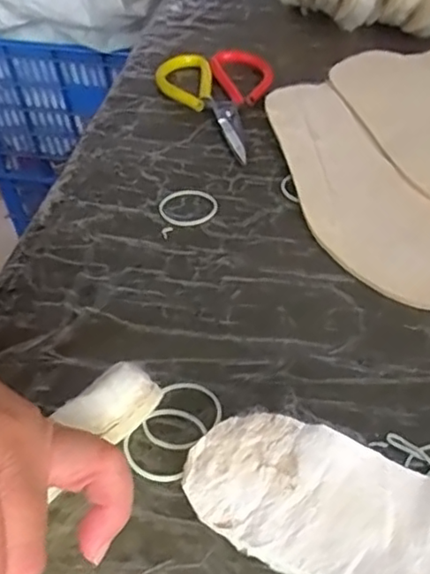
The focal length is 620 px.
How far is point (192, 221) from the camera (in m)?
0.450
